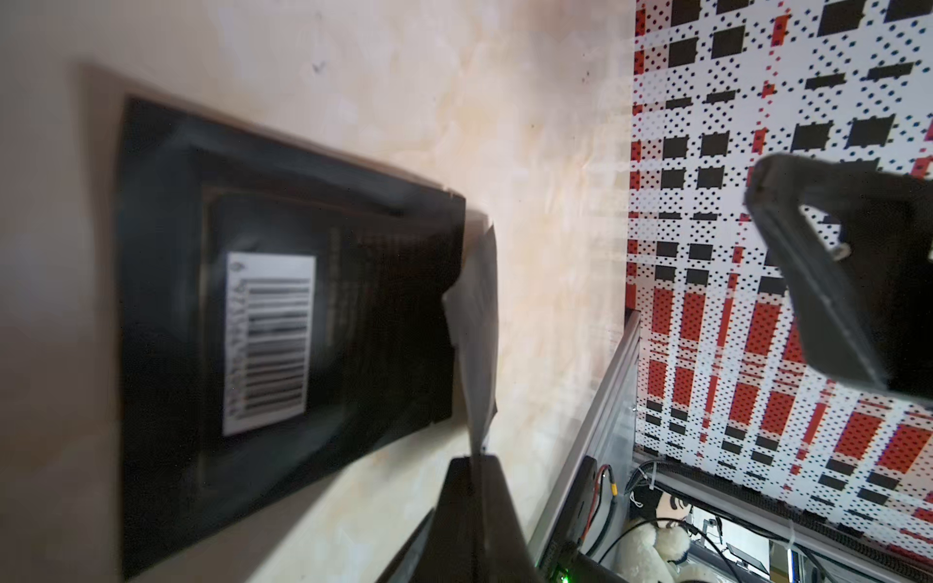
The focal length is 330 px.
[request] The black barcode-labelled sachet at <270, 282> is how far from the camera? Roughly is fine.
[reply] The depth is 7 cm.
